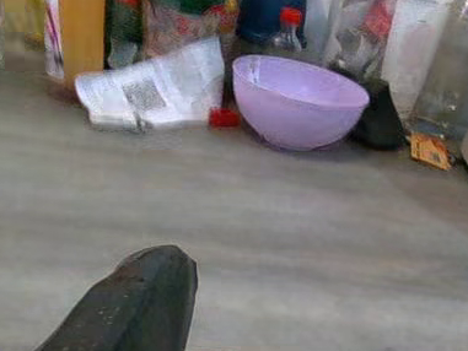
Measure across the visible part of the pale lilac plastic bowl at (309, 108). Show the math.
Physical size ≈ 12.4 cm
Opposite edges: (235, 92), (358, 119)
Size in pixels = sqrt((358 - 235)^2 + (119 - 92)^2) = 126 px
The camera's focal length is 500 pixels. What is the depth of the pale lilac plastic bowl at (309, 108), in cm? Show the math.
Distance = focal length * physical size / size in pixels = 500 * 12.4 / 126 = 49.2 cm
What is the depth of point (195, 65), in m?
0.52
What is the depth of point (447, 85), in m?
0.62
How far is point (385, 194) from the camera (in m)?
0.48
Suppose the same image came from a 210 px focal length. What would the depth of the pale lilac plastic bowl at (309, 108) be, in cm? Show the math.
Distance = focal length * physical size / size in pixels = 210 * 12.4 / 126 = 20.7 cm
